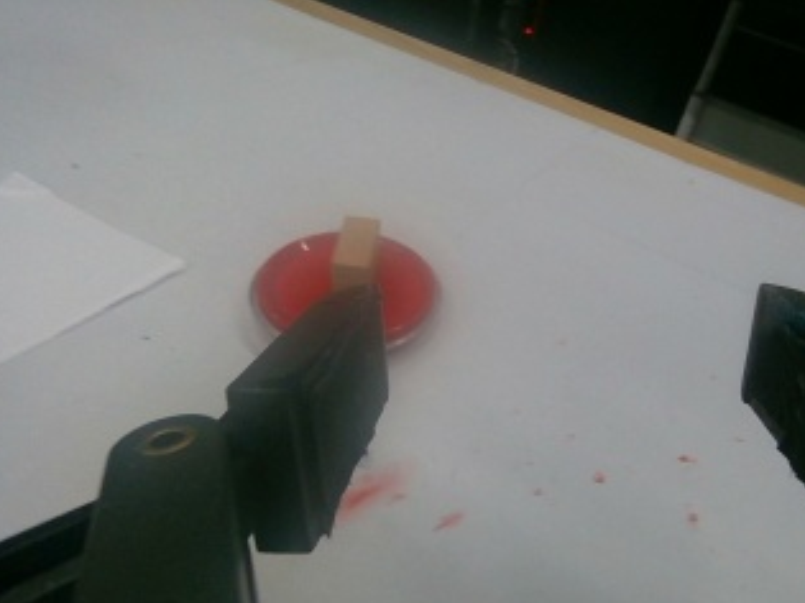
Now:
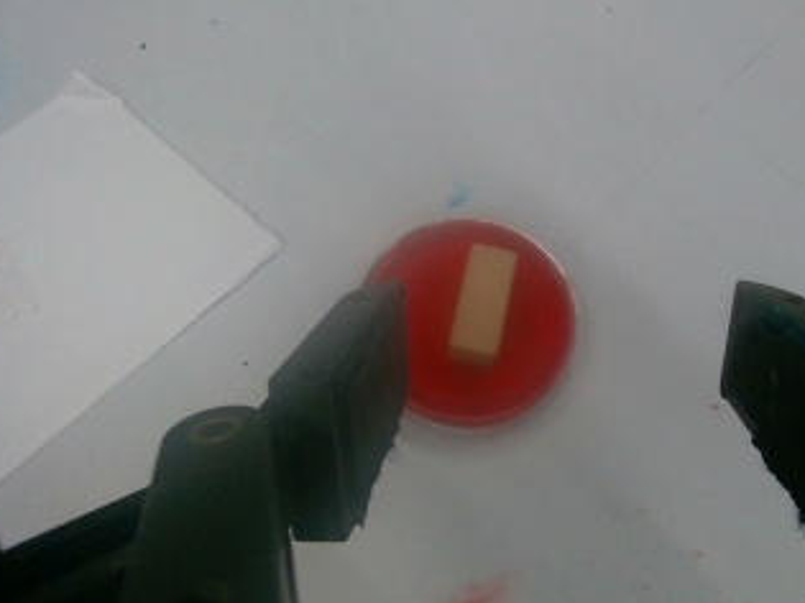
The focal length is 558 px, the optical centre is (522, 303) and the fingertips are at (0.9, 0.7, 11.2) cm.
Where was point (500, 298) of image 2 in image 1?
[367, 242]
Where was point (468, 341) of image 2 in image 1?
[342, 259]
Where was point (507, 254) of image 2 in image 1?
[371, 215]
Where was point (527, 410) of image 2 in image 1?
[405, 337]
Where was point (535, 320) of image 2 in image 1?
[402, 274]
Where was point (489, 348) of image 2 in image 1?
[361, 263]
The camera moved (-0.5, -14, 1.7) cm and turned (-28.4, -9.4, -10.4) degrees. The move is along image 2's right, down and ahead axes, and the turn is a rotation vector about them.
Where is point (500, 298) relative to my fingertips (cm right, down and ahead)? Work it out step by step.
Match in image 1: (367, 242)
Lens distortion: small
Without the rotation = (367, 242) rotated by (28.4, 9.4, 10.4) degrees = (485, -100)
Parallax in y = -100 - 298 = -398 px
Pixels from centre = -100 - 303 = -403 px
Depth = (focal length * move down - pixels from centre * move ahead) / parallax = (558 * (-14) - (-403) * 1.7) / (-398) = (-7812 - (-685.1)) / (-398) = -7126.9 / (-398) = 17.9 cm
Right of the camera = (x - centre x) * depth / focal length = (500 - 522) * 17.9 / 558 = -0.7 cm
Down from the camera = (y - centre y) * depth / focal length = (298 - 303) * 17.9 / 558 = -0.2 cm
From the fingertips = (right, down, depth) - fingertips = (-0.7, -0.2, 17.9) - (0.9, 0.7, 11.2) = (-1.6, -0.9, 6.7) cm
Between the fingers? no
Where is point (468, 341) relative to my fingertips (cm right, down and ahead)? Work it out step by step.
Match in image 1: (342, 259)
Lens distortion: small
Without the rotation = (342, 259) rotated by (28.4, 9.4, 10.4) degrees = (456, -79)
Parallax in y = -79 - 341 = -420 px
Pixels from centre = -79 - 303 = -382 px
Depth = (focal length * move down - pixels from centre * move ahead) / parallax = (558 * (-14) - (-382) * 1.7) / (-420) = (-7812 - (-649.4)) / (-420) = -7162.6 / (-420) = 17.1 cm
Right of the camera = (x - centre x) * depth / focal length = (468 - 522) * 17.1 / 558 = -1.7 cm
Down from the camera = (y - centre y) * depth / focal length = (341 - 303) * 17.1 / 558 = 1.2 cm
From the fingertips = (right, down, depth) - fingertips = (-1.7, 1.2, 17.1) - (0.9, 0.7, 11.2) = (-2.6, 0.5, 5.9) cm
Between the fingers? no
